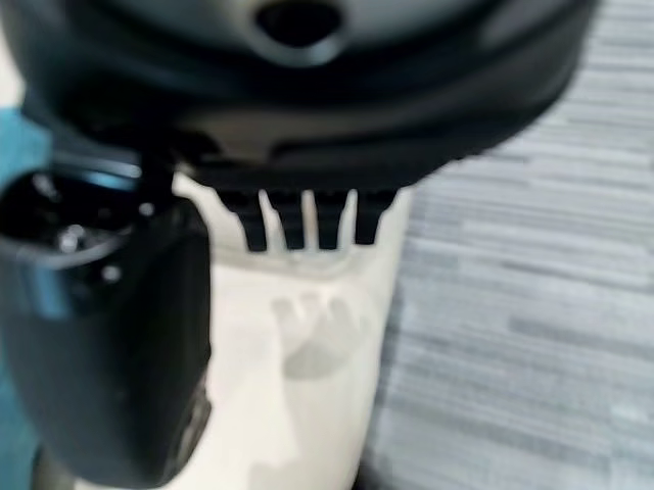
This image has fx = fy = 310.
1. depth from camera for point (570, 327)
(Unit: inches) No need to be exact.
23 in
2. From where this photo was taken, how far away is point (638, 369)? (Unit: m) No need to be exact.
0.53 m
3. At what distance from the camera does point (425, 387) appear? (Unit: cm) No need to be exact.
59 cm
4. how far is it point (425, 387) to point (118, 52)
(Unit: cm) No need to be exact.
66 cm
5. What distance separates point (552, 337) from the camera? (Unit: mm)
586 mm
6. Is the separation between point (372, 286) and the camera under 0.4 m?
yep
